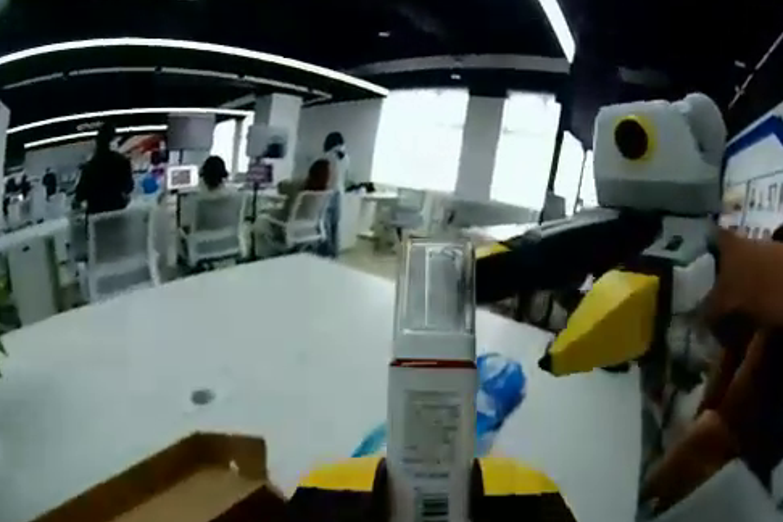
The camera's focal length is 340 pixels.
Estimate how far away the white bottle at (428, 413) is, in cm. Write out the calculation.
Physical size: about 2.5 cm
Edge pixels: (387, 412), (474, 416)
Apparent size = sqrt((474 - 387)^2 + (416 - 412)^2) = 87 px
Distance from the camera = focal length * physical size / apparent size = 340 * 2.5 / 87 = 9.8 cm
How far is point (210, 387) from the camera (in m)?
0.44
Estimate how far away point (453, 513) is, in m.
0.09
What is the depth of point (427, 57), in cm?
386.7
